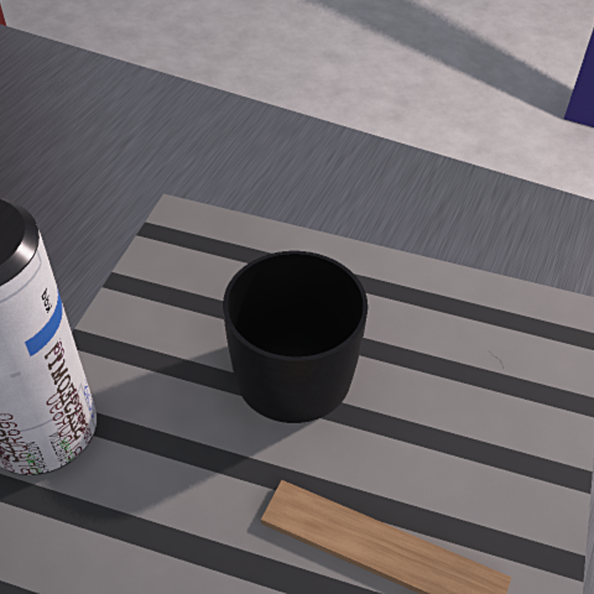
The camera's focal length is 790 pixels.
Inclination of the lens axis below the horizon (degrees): 49
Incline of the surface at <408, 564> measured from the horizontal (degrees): 0
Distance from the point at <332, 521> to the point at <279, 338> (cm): 10.7
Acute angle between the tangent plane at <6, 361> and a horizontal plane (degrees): 90
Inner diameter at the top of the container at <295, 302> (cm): 6.4
